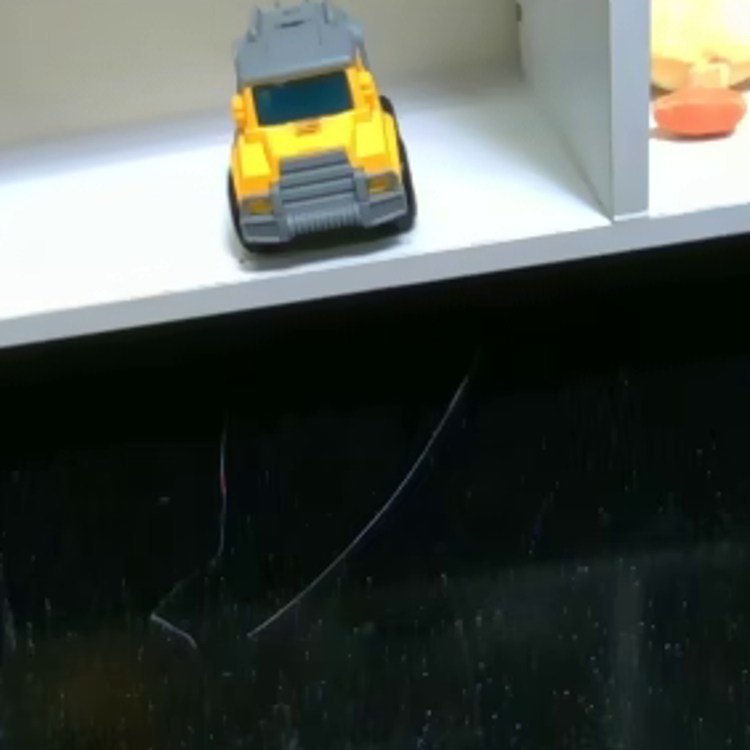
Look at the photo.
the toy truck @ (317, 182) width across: 53 millimeters
